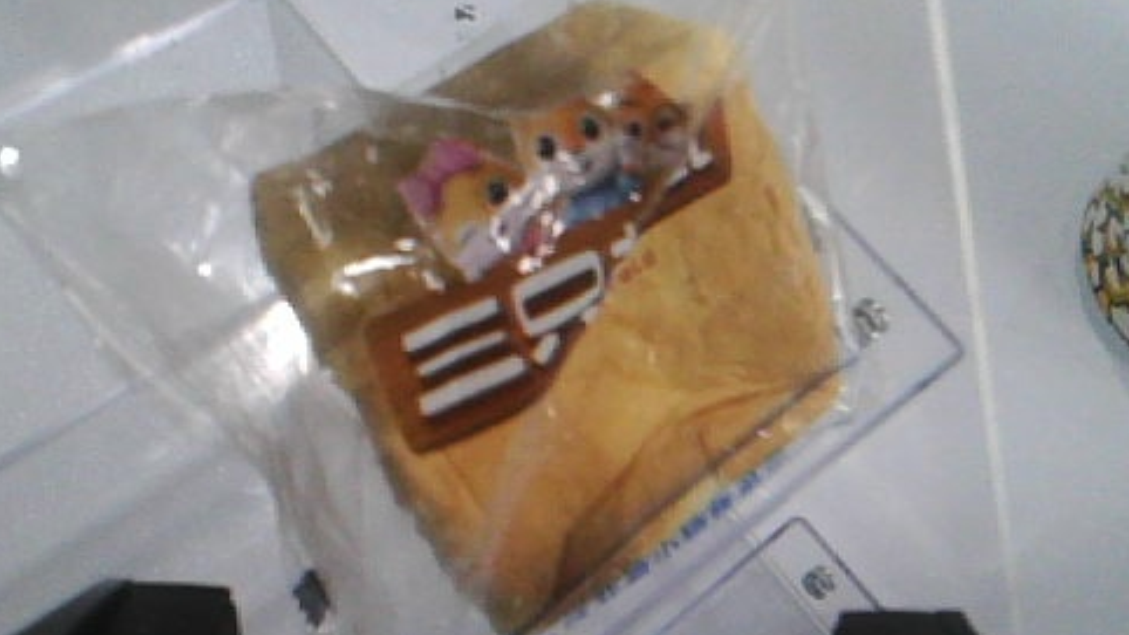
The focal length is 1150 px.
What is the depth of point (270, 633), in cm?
29.3
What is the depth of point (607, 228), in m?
0.150
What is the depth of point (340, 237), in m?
0.141
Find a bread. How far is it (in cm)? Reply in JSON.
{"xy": [696, 359], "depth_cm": 17.4}
